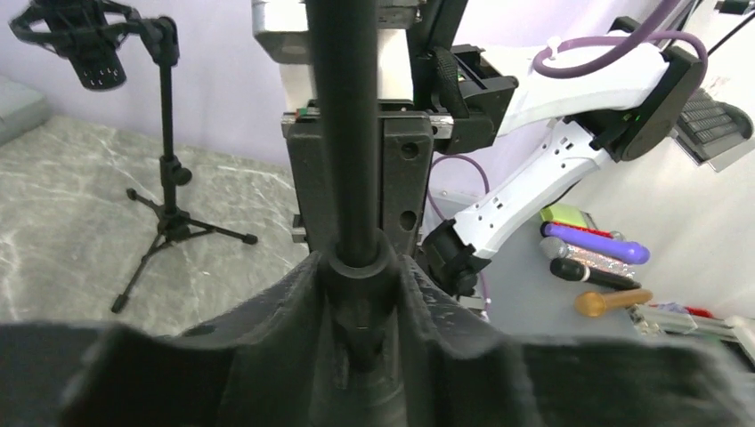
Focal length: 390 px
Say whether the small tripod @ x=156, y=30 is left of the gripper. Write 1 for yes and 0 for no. 1
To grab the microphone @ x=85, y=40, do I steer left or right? I'd say left.
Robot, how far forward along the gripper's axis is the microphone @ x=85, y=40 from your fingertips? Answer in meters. Something like 0.233 m.
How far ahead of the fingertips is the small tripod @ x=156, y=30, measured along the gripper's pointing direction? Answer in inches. 9.3 in or so.
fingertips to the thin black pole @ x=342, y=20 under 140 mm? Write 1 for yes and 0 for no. 1
